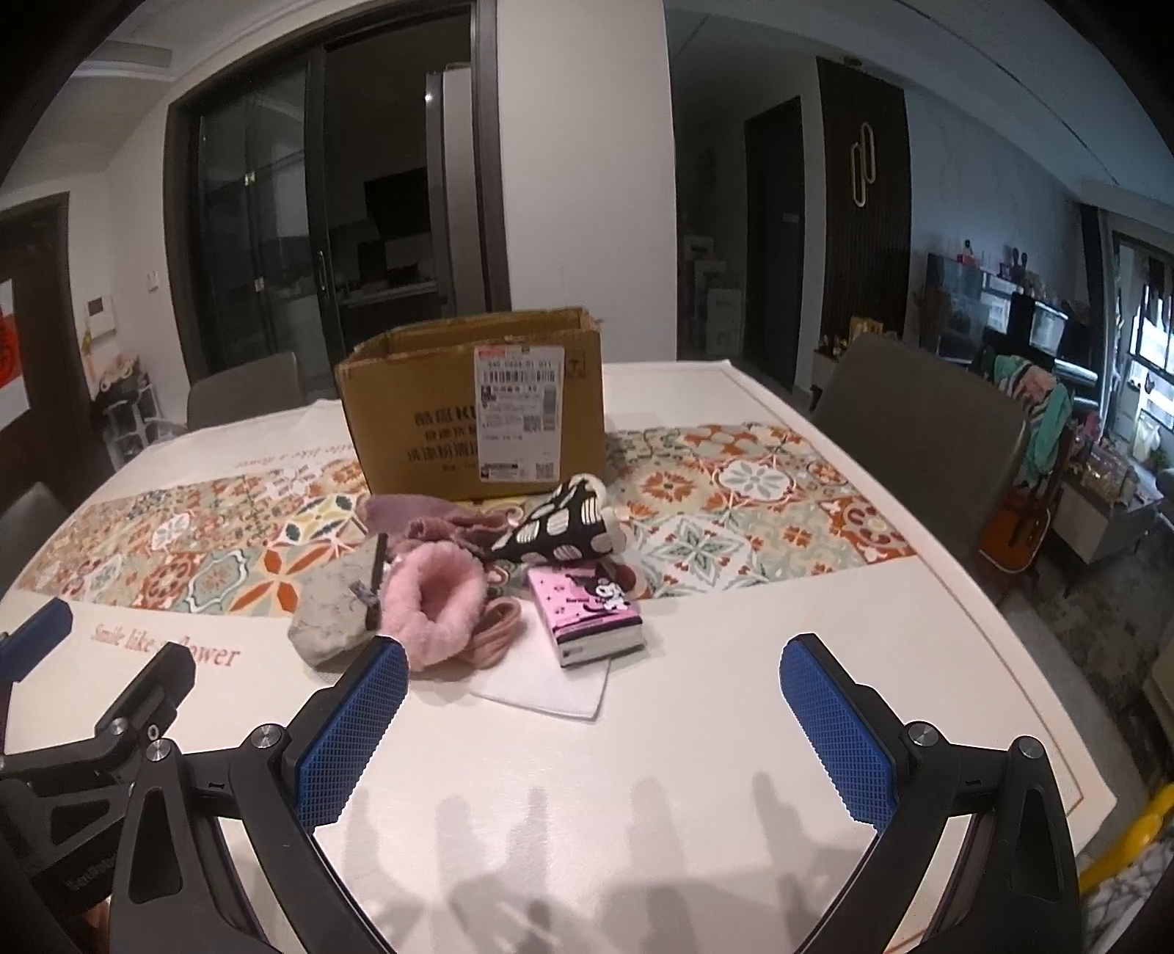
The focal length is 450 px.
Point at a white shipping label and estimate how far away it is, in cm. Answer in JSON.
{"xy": [519, 382], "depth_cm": 35.8}
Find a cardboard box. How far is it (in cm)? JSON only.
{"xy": [413, 402], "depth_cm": 35.5}
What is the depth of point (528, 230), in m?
1.301
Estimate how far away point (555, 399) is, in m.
0.369
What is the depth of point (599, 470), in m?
0.414
